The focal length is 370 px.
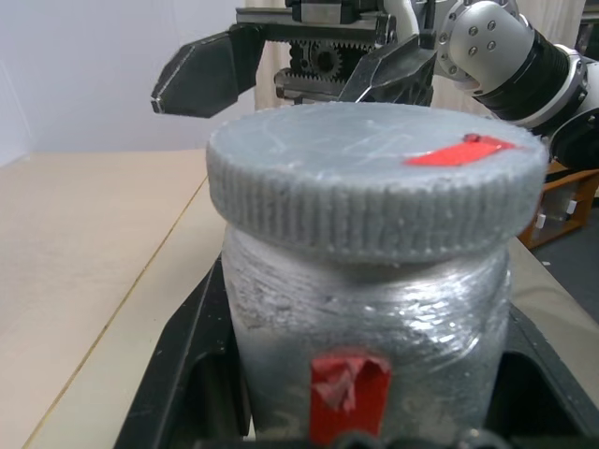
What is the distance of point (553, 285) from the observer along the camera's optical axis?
11.03 inches

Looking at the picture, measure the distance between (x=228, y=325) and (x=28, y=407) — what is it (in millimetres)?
238

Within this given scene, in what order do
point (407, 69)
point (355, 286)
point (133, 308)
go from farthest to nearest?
point (133, 308) → point (407, 69) → point (355, 286)

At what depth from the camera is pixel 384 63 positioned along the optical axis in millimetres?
115

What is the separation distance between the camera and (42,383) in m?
0.23

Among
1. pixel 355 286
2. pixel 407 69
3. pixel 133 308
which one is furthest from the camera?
pixel 133 308

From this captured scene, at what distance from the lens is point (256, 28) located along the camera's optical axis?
0.512 feet

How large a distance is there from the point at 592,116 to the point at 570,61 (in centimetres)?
4.0

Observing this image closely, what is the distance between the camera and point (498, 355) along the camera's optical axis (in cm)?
6.1

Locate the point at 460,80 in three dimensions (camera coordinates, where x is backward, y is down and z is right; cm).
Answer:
(-24.5, -9.7, 10.8)

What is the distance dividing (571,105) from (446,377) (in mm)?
265

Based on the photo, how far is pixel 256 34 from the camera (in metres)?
0.16

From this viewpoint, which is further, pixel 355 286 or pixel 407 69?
pixel 407 69

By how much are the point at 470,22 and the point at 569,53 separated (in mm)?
84

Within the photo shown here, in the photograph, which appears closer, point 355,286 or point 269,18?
point 355,286

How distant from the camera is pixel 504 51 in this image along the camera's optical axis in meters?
0.22

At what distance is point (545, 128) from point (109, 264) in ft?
1.24

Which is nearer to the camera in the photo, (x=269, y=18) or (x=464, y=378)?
(x=464, y=378)

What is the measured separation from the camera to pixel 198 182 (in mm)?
491

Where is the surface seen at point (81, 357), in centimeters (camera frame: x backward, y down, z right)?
(-25.1, 9.1, -15.0)

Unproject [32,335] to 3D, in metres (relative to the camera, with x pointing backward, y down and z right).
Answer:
(-0.271, 0.082, -0.198)

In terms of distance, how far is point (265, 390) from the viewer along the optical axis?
0.06 metres

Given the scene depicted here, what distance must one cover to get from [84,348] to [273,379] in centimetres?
25.6
